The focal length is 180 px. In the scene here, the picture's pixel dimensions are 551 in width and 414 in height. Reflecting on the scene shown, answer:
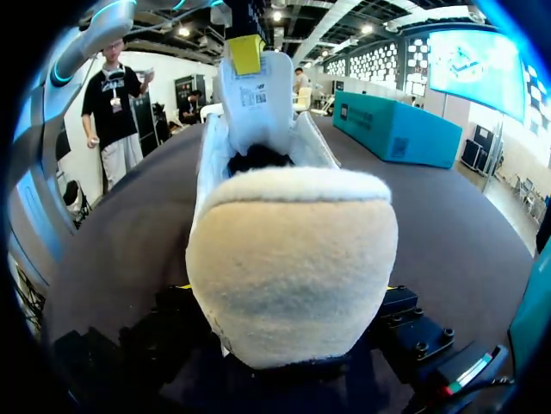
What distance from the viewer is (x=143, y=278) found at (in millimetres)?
129

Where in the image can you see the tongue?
[256, 94]

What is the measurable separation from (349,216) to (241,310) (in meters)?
0.041

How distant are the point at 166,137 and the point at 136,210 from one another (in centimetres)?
361.7

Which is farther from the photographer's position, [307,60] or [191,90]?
[307,60]

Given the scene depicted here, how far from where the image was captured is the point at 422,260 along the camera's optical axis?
149 mm

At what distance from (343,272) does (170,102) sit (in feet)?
16.043

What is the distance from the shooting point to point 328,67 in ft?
15.941

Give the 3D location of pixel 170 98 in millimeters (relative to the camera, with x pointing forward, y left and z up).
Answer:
(3056, 2812, 2725)

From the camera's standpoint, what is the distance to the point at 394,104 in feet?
0.897

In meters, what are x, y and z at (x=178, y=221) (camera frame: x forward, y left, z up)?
(0.196, 0.135, -0.011)

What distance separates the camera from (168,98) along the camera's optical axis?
2958 mm

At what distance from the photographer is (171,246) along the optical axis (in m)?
0.164

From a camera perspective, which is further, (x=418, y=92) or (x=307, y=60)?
(x=307, y=60)

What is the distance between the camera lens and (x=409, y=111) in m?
0.277

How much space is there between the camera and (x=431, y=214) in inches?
8.28

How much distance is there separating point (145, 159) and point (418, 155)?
29.10 inches

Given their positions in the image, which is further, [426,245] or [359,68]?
[359,68]
